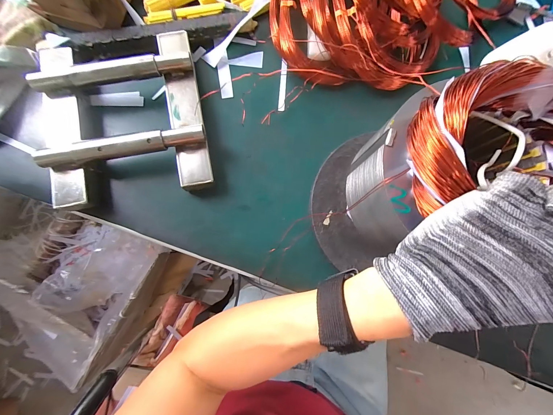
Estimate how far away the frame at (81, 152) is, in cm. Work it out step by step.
Edges: (32, 154), (204, 124)
True size ~ 20.7 cm
Size in pixels = sqrt((204 - 32)**2 + (154 - 124)**2) = 175 px
Focal length ~ 250 px
Depth = focal length * true size / size in pixels = 250 * 20.7 / 175 = 29.6 cm
